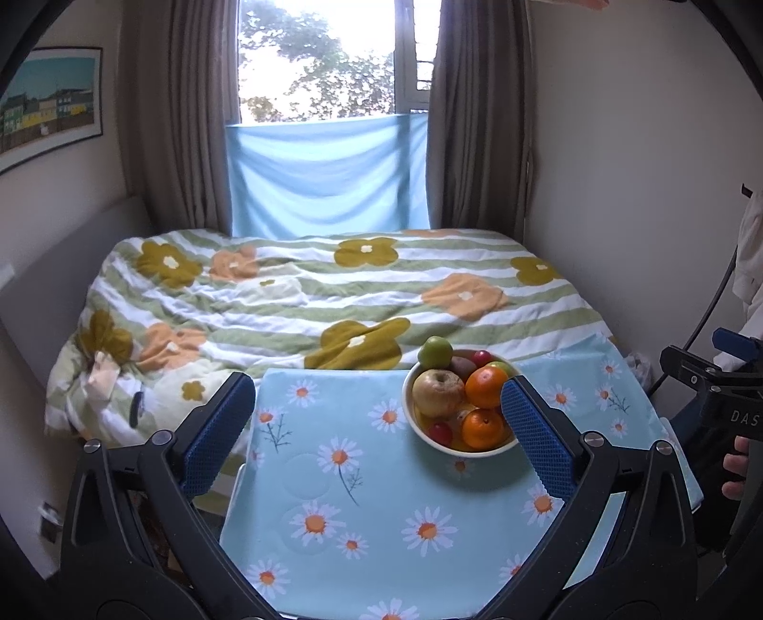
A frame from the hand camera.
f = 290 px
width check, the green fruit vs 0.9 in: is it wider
Yes
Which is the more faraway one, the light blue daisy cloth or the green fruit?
The green fruit
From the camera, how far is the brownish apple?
Approximately 14.0 in
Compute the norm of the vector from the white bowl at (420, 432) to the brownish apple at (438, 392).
Approximately 2.2 in
